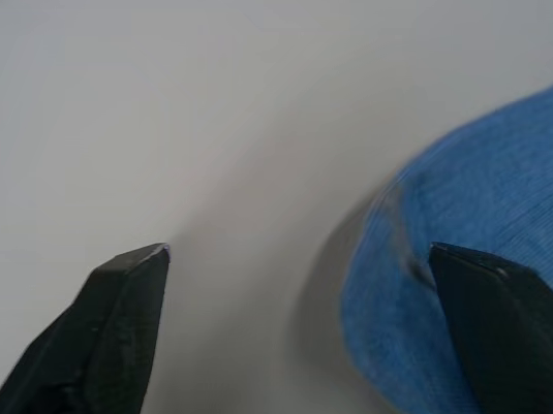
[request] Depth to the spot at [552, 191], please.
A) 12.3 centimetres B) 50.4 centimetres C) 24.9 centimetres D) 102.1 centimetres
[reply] A
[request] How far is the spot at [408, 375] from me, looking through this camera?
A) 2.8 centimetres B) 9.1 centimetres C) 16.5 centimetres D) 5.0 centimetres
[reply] B
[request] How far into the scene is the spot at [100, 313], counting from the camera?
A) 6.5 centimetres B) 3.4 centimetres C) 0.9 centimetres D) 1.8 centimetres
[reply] A
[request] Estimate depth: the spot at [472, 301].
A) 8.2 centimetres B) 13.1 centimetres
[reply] A
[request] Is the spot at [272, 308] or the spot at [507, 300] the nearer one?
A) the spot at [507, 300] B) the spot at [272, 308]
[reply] A
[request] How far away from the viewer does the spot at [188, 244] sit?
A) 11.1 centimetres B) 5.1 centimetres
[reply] A
